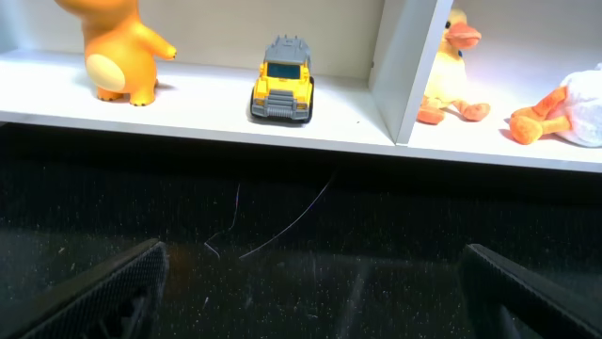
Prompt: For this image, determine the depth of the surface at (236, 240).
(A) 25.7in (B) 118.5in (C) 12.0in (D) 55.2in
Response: C

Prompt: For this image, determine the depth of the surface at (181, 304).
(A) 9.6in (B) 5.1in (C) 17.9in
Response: A

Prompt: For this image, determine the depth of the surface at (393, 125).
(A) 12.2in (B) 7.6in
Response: A

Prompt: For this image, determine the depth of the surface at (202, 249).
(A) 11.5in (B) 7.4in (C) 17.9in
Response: A

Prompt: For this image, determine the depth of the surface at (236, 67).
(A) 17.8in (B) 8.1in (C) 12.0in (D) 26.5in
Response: A

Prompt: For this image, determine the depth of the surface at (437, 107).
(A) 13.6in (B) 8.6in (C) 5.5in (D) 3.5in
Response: A

